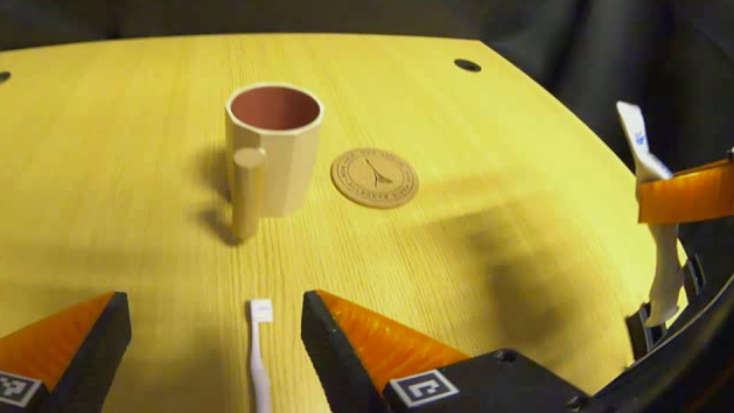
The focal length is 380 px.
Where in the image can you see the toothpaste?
(645, 172)

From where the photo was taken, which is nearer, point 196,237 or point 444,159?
point 196,237

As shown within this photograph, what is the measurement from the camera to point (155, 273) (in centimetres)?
24.6

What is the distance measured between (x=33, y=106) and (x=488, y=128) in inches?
24.94

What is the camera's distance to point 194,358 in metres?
0.21

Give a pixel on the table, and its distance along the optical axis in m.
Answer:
[32, 196], 0.245 m

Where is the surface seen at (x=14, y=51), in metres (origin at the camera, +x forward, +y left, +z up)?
(0.392, 0.622, 0.307)

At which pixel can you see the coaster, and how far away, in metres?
[372, 177], 0.378 metres

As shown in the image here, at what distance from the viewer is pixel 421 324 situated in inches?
10.92

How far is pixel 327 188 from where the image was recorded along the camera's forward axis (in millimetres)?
357

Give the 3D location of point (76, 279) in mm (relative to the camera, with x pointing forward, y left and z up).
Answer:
(217, 208, -76)

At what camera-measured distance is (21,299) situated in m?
0.18

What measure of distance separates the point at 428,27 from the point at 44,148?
2.317 feet

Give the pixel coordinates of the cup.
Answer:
[273, 160]

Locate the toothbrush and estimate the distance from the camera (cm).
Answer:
(261, 393), 21.0 cm

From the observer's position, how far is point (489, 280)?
32.0cm

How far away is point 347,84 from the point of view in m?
0.50

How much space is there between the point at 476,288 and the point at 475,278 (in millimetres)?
12

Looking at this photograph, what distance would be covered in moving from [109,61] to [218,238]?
0.42m

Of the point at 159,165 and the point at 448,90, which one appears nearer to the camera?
the point at 159,165

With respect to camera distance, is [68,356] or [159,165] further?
[159,165]

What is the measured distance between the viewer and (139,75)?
1.385ft
